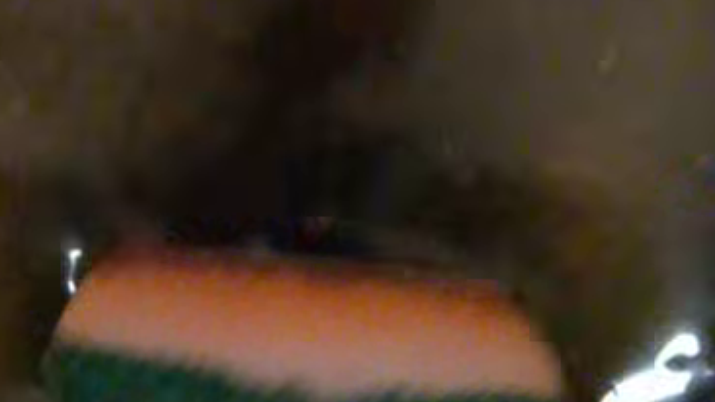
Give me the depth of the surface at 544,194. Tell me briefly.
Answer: The surface at 544,194 sits about 3.4 in away.
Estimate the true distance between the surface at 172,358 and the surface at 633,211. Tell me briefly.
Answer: Roughly 2.4 in.
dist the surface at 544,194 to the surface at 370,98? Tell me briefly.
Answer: 1.0 in
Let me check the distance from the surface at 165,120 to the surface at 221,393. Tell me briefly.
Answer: Estimated: 1.4 in.
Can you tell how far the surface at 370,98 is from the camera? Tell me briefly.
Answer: That's 3.2 in.
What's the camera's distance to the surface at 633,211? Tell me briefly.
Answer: About 3.4 in.
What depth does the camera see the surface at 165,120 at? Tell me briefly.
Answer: The depth is 3.1 in.
